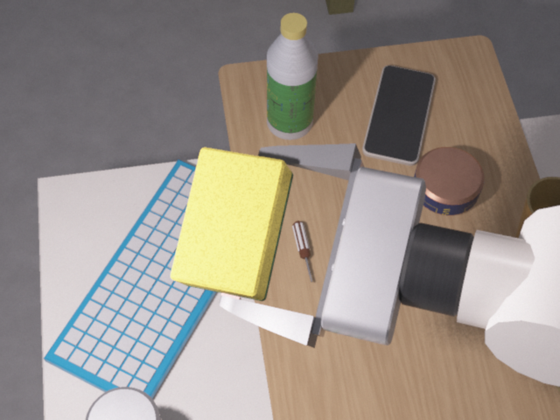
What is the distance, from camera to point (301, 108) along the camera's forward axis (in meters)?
1.130

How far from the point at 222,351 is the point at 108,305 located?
141 mm

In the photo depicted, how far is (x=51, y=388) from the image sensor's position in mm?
1014

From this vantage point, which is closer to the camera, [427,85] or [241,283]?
[241,283]

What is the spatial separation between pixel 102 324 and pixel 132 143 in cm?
104.7

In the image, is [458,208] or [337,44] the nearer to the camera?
[458,208]

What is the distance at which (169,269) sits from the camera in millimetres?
1073

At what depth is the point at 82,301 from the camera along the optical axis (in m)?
1.051

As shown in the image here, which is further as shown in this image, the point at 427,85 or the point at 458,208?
the point at 427,85

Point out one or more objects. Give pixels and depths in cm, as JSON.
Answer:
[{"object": "keyboard", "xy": [136, 302], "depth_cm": 104.8}, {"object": "can", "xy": [450, 180], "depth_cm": 111.6}]

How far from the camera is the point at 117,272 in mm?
1066

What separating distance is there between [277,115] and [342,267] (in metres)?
0.521

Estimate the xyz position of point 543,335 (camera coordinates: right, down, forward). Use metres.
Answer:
(0.173, 0.082, 0.595)

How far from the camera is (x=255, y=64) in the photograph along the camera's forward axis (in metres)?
1.247

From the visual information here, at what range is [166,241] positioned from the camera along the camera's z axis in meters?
1.088

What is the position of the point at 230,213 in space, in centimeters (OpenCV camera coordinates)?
(-3.7, 0.3, 68.1)

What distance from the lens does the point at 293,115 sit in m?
1.138

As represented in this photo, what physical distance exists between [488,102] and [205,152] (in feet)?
2.075
